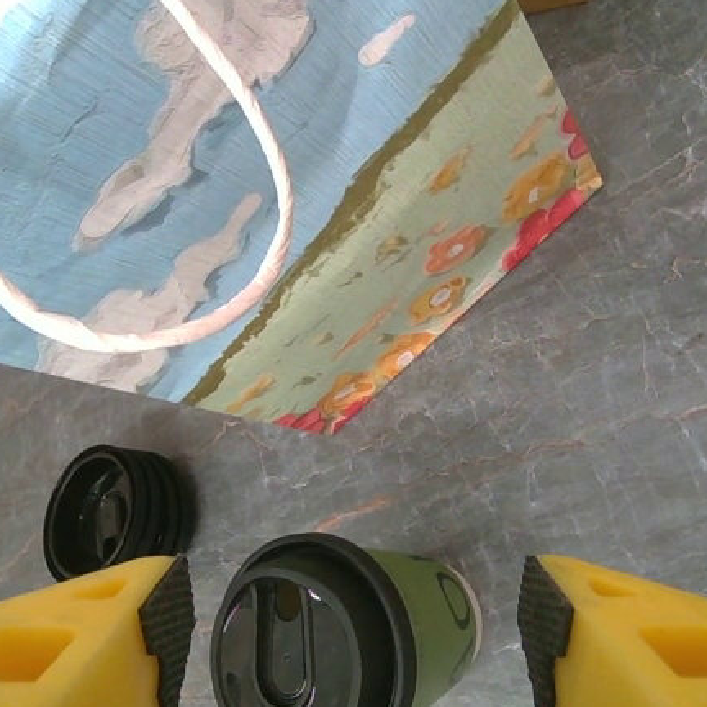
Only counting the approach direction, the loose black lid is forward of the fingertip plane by 25.2 centimetres.
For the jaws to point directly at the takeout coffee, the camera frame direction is down.
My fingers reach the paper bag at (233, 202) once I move 4.0 centimetres to the left, 2.2 centimetres up and 14.4 centimetres forward.
